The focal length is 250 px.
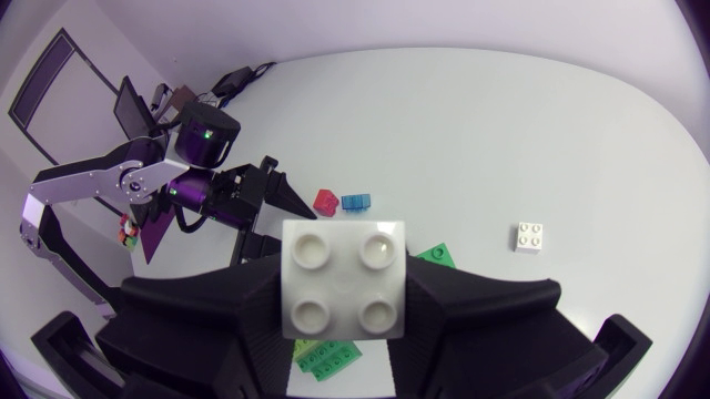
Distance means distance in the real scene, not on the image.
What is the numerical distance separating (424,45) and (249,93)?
654 millimetres

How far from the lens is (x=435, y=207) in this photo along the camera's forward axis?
0.32 metres

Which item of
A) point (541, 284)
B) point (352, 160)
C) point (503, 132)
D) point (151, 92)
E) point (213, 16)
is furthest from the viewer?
point (151, 92)

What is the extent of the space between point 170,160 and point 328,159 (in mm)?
285

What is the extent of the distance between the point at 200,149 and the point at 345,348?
26.7 centimetres

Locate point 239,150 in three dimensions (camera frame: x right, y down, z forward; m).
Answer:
(-0.293, -0.101, 0.647)

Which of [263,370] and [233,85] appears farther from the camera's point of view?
[233,85]

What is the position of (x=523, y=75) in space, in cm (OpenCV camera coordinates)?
(33.9, -21.2, 36.1)

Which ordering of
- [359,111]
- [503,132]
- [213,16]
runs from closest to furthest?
1. [503,132]
2. [359,111]
3. [213,16]

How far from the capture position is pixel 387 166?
1.280 ft

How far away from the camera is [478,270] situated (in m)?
0.25

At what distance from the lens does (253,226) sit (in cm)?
29.0

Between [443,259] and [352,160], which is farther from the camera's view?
[352,160]

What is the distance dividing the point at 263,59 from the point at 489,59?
89.8cm

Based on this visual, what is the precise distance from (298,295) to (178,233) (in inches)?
27.21

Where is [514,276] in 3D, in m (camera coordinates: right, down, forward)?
(0.190, 0.101, 0.226)

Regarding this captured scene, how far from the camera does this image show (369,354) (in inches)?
9.88

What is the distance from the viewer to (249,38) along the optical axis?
2.828ft

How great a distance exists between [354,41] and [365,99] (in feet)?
0.92

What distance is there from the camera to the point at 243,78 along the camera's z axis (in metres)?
0.93

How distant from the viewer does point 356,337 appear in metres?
0.07

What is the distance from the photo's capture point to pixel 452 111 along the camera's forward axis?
39.3 centimetres

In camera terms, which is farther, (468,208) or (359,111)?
(359,111)
